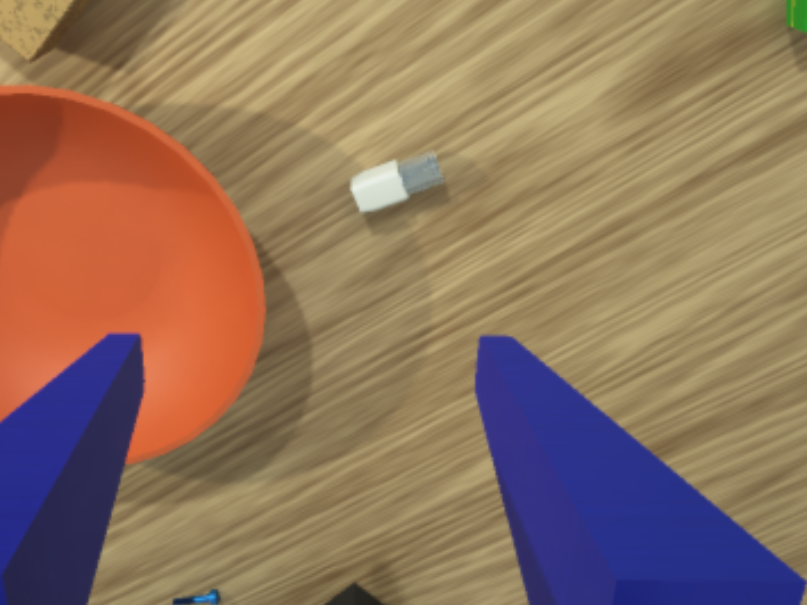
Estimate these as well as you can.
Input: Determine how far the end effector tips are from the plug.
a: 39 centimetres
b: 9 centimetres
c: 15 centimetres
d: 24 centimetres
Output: c
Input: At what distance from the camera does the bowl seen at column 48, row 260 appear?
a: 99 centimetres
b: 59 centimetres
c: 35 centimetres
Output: c
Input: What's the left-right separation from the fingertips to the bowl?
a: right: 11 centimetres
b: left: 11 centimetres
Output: b
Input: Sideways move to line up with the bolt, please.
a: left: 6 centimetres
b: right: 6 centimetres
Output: a
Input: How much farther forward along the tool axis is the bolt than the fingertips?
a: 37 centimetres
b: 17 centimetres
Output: b
